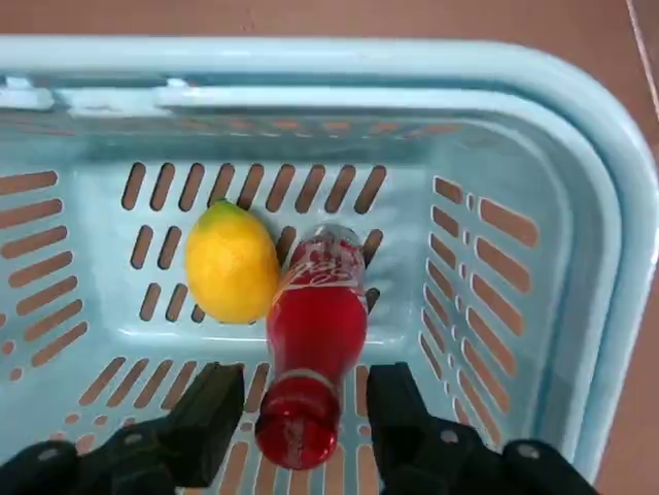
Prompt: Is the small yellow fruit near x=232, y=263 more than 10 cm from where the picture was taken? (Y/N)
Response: Y

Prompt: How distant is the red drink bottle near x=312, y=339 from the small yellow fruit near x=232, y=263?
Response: About 10.5 cm

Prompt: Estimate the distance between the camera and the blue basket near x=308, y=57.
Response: About 10.1 cm

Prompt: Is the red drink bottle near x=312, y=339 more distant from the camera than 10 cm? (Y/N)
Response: Y

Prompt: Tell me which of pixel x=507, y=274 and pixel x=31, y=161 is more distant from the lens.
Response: Pixel x=31, y=161

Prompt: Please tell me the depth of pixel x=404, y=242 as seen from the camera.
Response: About 29.8 cm

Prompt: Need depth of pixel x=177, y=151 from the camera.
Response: About 28.4 cm

